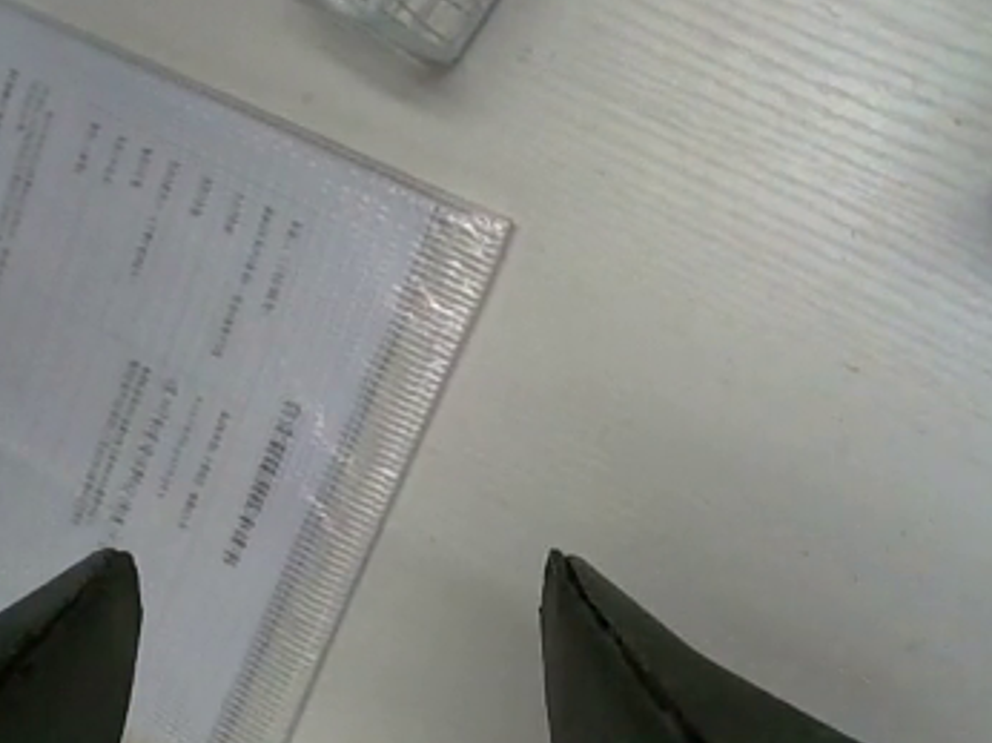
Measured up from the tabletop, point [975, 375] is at 0.0 cm.
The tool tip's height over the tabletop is 19.4 cm.
